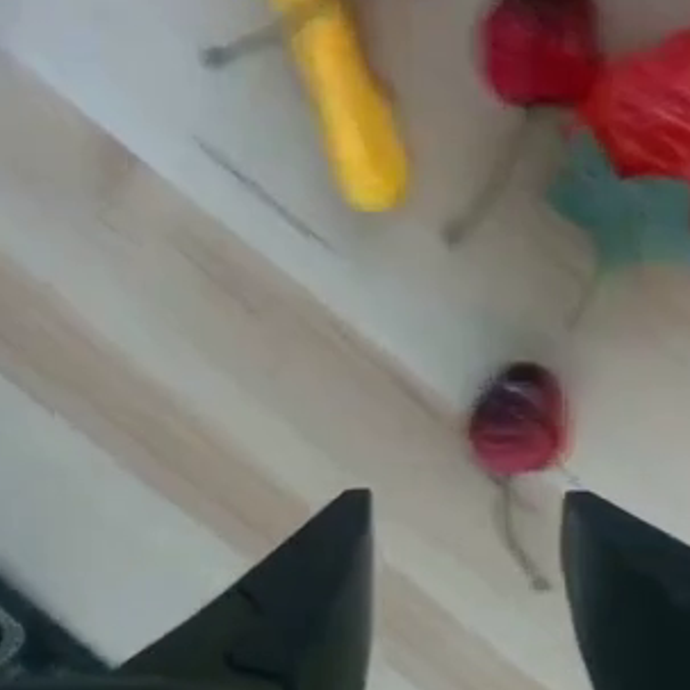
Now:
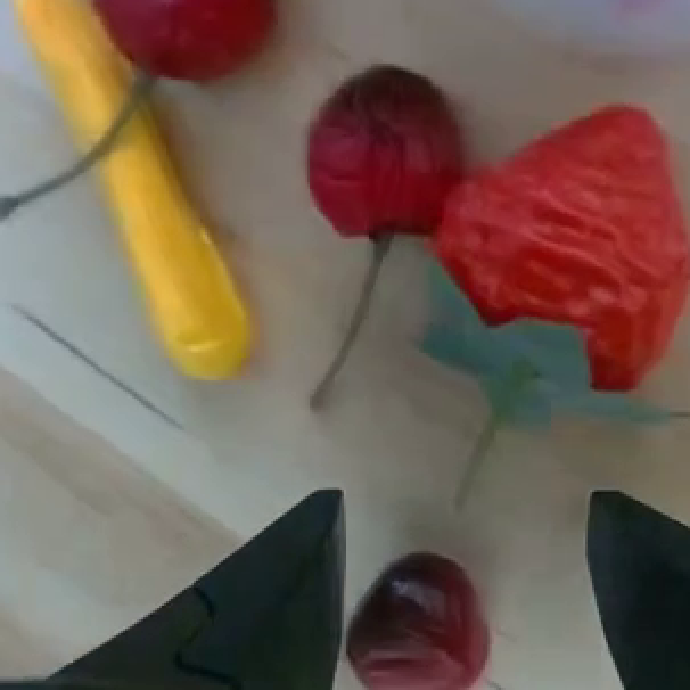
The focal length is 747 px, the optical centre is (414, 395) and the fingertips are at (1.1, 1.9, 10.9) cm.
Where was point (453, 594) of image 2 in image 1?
[552, 394]
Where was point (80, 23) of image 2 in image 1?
out of view
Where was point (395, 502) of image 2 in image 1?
[508, 320]
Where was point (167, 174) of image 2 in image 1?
[356, 39]
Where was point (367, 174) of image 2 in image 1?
[532, 54]
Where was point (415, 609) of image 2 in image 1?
[524, 401]
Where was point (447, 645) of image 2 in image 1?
[546, 428]
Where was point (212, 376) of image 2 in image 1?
[376, 208]
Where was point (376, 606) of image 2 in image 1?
[494, 397]
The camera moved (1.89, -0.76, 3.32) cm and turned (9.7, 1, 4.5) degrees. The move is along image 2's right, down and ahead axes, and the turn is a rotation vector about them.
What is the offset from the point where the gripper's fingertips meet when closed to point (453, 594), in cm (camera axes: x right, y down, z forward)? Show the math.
Same point in image 1: (552, 394)
Lens distortion: small
Corrected for the turn = (552, 394) rotated by (-9.7, -1, -4.5) degrees = (545, 511)
Disparity in x = 545 - 453 = 92 px
Pixels from centre = 545 - 414 = 131 px
Depth = (focal length * move right - pixels from centre * move ahead) / disparity = (747 * 1.89 - 131 * 3.32) / 92 = (1411.83 - 434.92) / 92 = 976.91 / 92 = 10.6 cm
Right of the camera = (x - centre x) * depth / focal length = (453 - 414) * 10.6 / 747 = 0.6 cm
Down from the camera = (y - centre y) * depth / focal length = (594 - 395) * 10.6 / 747 = 2.8 cm
From the fingertips = (right, down, depth) - fingertips = (0.6, 2.8, 10.6) - (1.1, 1.9, 10.9) = (-0.5, 0.9, -0.3) cm
Would closing now pinch that exact spot? yes
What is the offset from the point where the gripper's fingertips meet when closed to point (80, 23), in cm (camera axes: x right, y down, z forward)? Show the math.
Same point in image 1: out of view, so can't triangulate
Estimated depth: about 11.0 cm
Right of the camera = (x - centre x) * depth / focal length = (80 - 414) * 11.0 / 747 = -4.9 cm
Down from the camera = (y - centre y) * depth / focal length = (23 - 395) * 11.0 / 747 = -5.5 cm
From the fingertips = (right, down, depth) - fingertips = (-4.9, -5.5, 11.0) - (1.1, 1.9, 10.9) = (-6.0, -7.4, 0.1) cm
Would closing now pinch that exact spot? no
